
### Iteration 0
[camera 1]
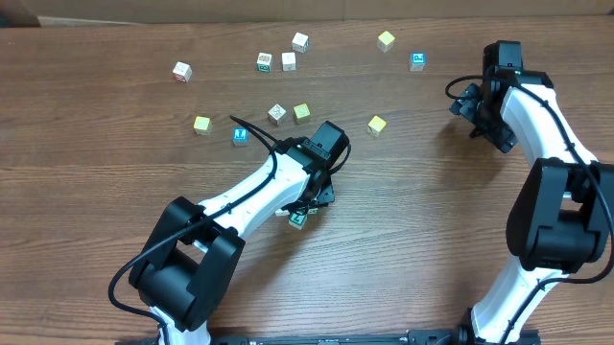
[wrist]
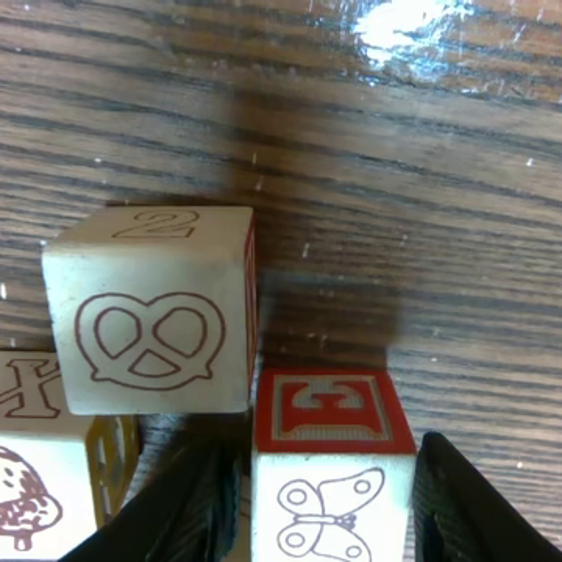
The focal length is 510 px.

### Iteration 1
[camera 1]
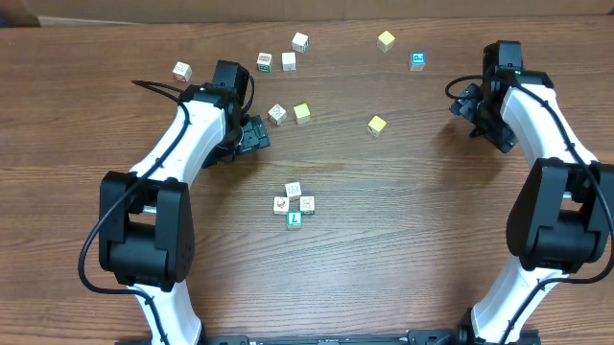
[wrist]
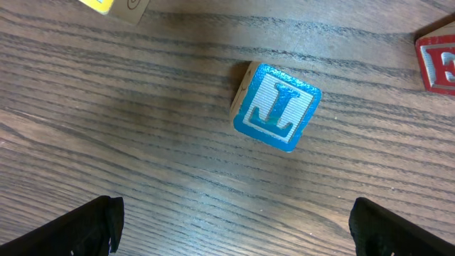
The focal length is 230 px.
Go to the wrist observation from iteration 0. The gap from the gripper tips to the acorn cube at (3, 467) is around 5.2 centimetres.
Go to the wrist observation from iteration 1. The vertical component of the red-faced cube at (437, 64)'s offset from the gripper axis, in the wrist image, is 5.2 centimetres up.
